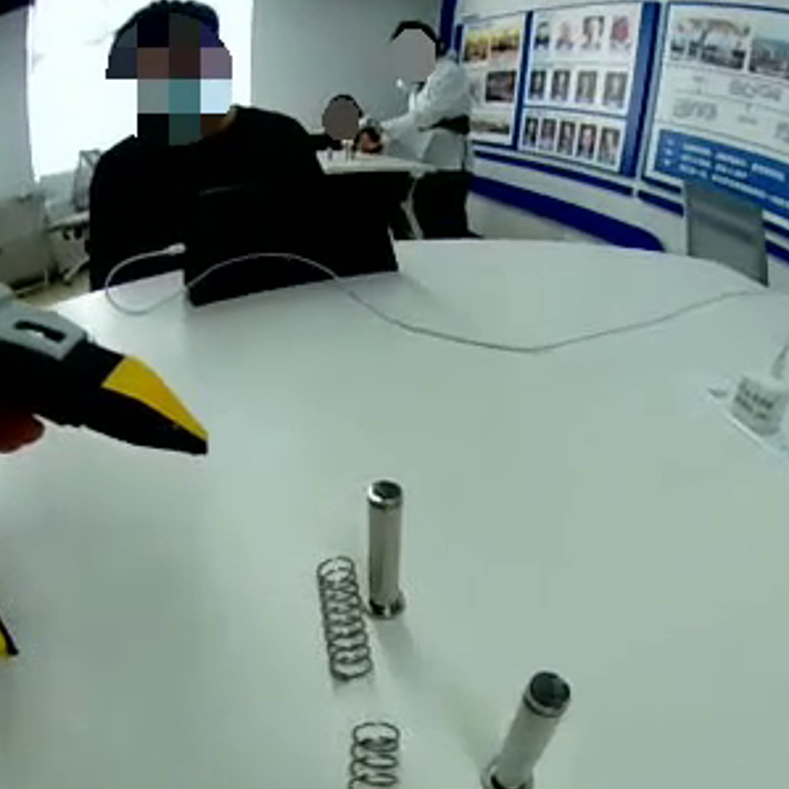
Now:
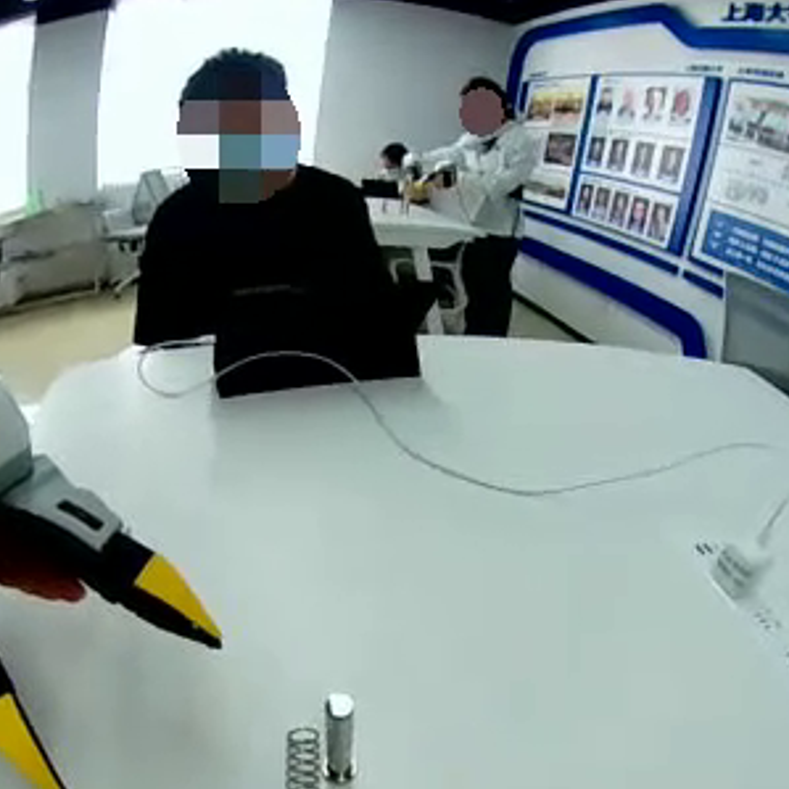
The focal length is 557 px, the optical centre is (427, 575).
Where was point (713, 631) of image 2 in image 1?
[745, 460]
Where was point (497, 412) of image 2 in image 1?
[481, 292]
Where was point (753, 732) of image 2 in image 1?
out of view
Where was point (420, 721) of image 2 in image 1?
[463, 546]
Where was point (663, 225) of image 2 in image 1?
[613, 149]
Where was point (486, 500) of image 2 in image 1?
[487, 356]
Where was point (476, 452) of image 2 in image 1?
[467, 321]
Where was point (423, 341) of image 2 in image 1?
[397, 244]
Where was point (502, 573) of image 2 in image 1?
[519, 412]
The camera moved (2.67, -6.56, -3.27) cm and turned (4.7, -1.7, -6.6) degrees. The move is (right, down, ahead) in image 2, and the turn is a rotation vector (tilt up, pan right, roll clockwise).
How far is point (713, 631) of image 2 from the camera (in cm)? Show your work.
In image 1: (745, 460)
Lens distortion: too large to triangulate
Depth ~ 35.7 cm
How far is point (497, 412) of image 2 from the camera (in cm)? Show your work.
In image 1: (481, 292)
Lens distortion: too large to triangulate
Depth ~ 56.2 cm
